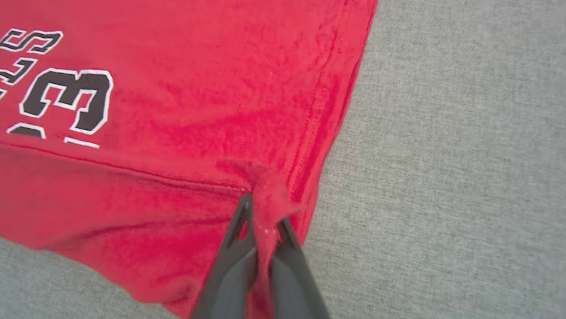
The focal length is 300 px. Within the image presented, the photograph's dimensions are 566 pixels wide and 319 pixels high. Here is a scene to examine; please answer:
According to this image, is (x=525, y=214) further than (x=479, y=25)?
No

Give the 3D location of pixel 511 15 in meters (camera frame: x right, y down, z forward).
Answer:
(0.142, -0.089, 0.198)

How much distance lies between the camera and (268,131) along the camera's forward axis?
0.168 meters

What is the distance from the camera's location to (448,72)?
7.20 inches

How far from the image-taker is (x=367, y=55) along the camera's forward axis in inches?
7.48

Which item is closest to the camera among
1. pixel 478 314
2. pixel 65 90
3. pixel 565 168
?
pixel 478 314

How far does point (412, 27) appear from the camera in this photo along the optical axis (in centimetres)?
19.7

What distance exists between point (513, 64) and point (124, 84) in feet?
0.778

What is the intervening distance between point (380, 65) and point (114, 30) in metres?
0.190

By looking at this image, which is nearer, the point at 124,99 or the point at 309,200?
the point at 309,200

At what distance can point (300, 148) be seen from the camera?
0.531ft

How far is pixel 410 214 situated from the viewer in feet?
0.501

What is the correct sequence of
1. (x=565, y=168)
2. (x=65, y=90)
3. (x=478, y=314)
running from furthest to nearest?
(x=65, y=90) → (x=565, y=168) → (x=478, y=314)

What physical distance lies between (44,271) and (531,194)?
0.880 ft

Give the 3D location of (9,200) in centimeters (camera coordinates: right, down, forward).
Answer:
(-17.2, 2.5, 16.2)

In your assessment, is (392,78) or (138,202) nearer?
(138,202)

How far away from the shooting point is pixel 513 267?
142 millimetres

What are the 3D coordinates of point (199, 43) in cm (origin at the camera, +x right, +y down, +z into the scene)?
(-5.7, -7.9, 19.8)

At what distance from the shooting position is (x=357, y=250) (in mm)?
148

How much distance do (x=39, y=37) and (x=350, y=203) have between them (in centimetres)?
27.3

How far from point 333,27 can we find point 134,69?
5.29 inches

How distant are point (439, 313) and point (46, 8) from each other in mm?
352

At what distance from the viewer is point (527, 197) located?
0.153 m
